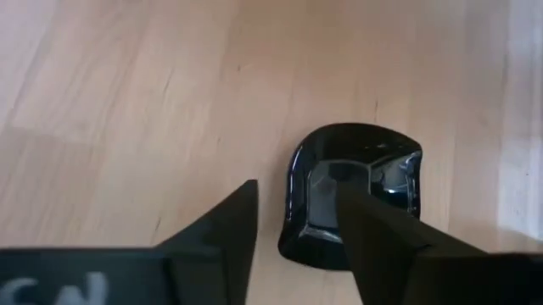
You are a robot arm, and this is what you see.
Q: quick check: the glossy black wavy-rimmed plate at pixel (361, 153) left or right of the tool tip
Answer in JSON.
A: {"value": "right"}
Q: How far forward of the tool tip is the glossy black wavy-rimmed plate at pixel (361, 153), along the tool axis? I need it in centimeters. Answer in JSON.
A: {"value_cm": 4.8}
